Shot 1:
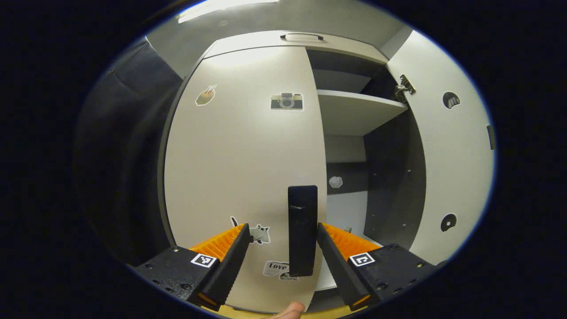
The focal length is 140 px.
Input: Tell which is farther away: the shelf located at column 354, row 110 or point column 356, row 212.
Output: I'd go with point column 356, row 212.
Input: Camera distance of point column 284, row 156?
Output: I'd estimate 172 millimeters.
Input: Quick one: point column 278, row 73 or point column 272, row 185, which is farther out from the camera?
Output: Probably point column 278, row 73.
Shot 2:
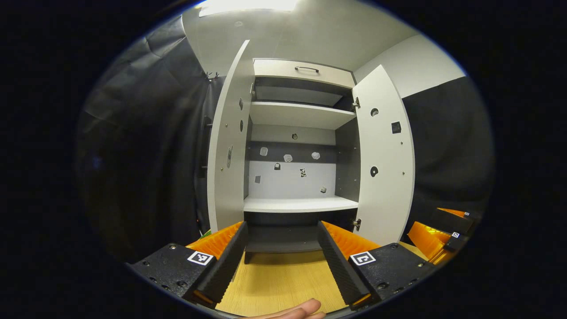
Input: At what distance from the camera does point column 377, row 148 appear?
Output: 403 millimeters or so.
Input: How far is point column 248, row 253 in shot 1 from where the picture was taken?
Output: It's 155 millimeters away.
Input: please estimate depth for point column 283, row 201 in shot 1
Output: It's about 165 millimeters away.
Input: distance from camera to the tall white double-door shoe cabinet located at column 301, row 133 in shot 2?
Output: The depth is 762 millimeters.
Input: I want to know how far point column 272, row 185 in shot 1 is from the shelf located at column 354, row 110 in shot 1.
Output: They're about 249 millimeters apart.
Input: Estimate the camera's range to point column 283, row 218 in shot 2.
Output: Close to 710 millimeters.
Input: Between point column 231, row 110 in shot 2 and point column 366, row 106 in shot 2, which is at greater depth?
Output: I'd go with point column 366, row 106 in shot 2.
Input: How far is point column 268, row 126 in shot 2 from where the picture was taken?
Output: Close to 750 millimeters.
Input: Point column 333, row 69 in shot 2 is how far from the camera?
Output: That's 519 millimeters.
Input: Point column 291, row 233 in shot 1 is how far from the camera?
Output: 133 millimeters.
